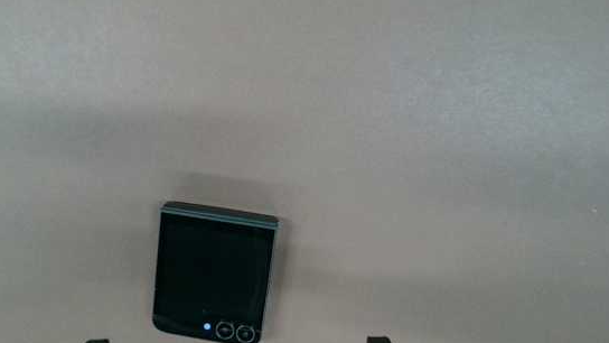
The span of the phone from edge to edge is 2.7in.
